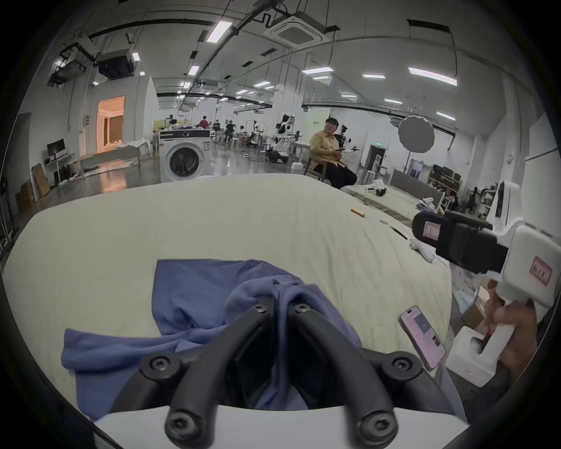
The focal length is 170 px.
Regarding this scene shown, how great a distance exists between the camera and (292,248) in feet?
1.403

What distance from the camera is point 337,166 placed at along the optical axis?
2154 millimetres

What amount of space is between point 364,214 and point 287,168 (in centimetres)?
417.4

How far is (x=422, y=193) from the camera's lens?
7.861 feet

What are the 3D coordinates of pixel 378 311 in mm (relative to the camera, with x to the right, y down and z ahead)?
(209, 186, 283)

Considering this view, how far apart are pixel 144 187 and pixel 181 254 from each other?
57.8 centimetres

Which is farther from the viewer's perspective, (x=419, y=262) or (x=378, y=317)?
(x=419, y=262)

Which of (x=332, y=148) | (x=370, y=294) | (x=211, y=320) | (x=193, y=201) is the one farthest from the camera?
(x=332, y=148)

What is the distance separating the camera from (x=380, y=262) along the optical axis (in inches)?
17.09

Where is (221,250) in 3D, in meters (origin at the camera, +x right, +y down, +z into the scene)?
(-0.139, 0.061, 0.371)

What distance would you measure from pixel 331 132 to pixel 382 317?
2536 millimetres

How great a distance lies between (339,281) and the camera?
0.352 meters

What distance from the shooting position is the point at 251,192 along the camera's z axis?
73.2cm

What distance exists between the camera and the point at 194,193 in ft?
2.043

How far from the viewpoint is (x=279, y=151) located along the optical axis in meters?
4.868

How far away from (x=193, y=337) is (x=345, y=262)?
38.2 cm

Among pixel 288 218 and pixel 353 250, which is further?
pixel 288 218

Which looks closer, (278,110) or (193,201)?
(193,201)

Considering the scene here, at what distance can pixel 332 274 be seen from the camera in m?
0.367

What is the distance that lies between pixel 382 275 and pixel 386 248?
160mm

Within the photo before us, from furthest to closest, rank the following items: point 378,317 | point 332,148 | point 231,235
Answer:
point 332,148 → point 231,235 → point 378,317

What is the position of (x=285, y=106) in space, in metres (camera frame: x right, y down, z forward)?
(0.199, -5.096, 5.941)

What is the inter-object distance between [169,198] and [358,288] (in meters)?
0.697
